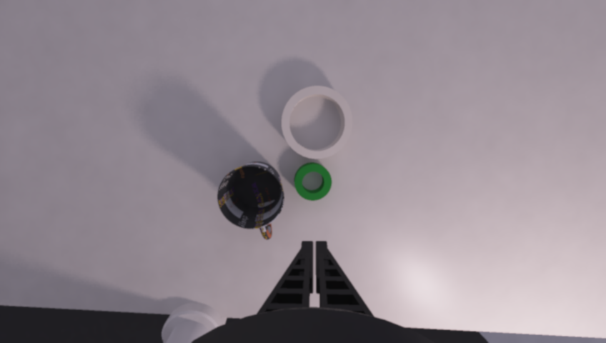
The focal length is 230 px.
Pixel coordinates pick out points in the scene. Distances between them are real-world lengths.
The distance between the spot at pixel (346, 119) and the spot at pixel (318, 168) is 7.8 centimetres.
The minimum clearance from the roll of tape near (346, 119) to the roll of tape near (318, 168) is 0.8 centimetres.
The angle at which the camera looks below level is 79 deg.
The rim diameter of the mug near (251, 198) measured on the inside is 7.8 centimetres.
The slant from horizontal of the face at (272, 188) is 0 deg.
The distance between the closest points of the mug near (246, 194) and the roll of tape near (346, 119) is 3.9 centimetres.
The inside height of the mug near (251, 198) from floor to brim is 6.6 centimetres.
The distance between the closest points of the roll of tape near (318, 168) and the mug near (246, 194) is 1.8 centimetres.
